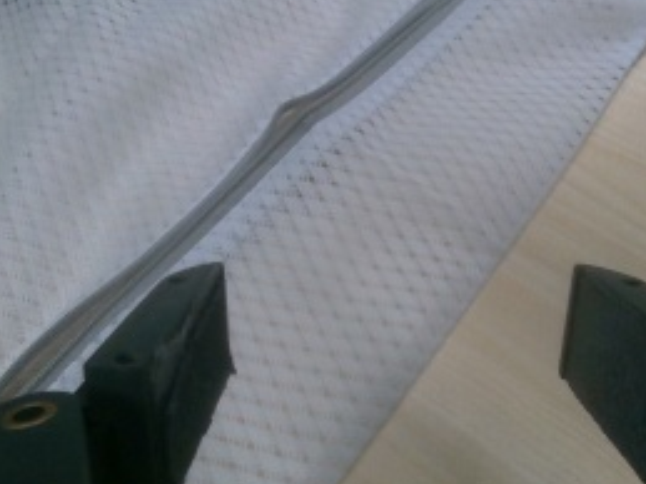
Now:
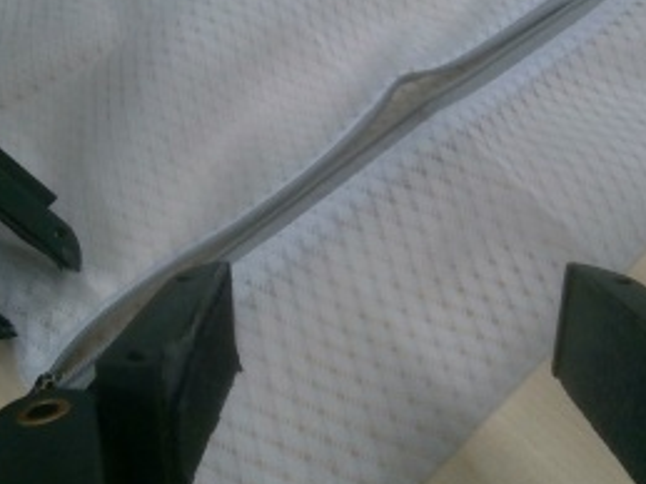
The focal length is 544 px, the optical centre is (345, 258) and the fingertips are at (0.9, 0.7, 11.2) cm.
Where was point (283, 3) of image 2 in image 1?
[162, 41]
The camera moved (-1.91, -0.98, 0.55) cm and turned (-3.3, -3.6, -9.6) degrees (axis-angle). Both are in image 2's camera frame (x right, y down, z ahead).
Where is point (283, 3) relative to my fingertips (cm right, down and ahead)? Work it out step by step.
Same point in image 1: (162, 41)
Lens distortion: small
With the camera's turn undone = (162, 41) rotated by (3.3, 3.6, 9.6) degrees = (236, -17)
Shift in x = 236 − 283 = -47 px
Pixels from centre = 236 − 345 = -109 px
Depth = (focal length × move right − pixels from centre × move ahead) ÷ shift = (544 × (-1.91) − (-109) × 0.55) ÷ (-47) = (-1039.04 − (-59.95)) ÷ (-47) = -979.09 ÷ (-47) = 20.8 cm
Right of the camera = (x − centre x) × depth ÷ focal length = (283 − 345) × 20.8 ÷ 544 = -2.4 cm
Down from the camera = (y − centre y) × depth ÷ focal length = (3 − 258) × 20.8 ÷ 544 = -9.8 cm
From the fingertips = (right, down, depth) − fingertips = (-2.4, -9.8, 20.8) − (0.9, 0.7, 11.2) = (-3.3, -10.5, 9.6) cm
Would closing now pinch that exact spot? no
